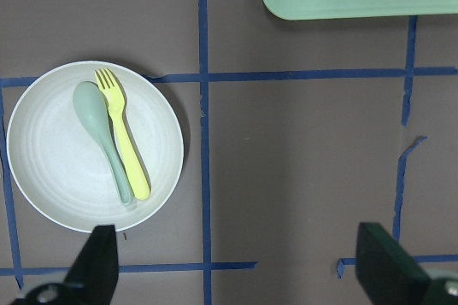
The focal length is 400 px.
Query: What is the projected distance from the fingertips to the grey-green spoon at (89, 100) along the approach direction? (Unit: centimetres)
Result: 29.0 cm or so.
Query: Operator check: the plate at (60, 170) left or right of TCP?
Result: I'd say left.
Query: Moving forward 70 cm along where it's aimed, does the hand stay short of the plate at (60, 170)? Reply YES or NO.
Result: NO.
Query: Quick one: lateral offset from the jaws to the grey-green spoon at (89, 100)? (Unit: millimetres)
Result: From here, 148 mm left.
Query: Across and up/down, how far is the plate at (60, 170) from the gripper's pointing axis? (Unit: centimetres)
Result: Shift 19.1 cm left and 6.5 cm down.
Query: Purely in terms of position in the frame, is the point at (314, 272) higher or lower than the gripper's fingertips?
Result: The point at (314, 272) is lower in the frame.
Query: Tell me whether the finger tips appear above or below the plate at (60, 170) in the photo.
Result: The finger tips appear below the plate at (60, 170) in the photo.
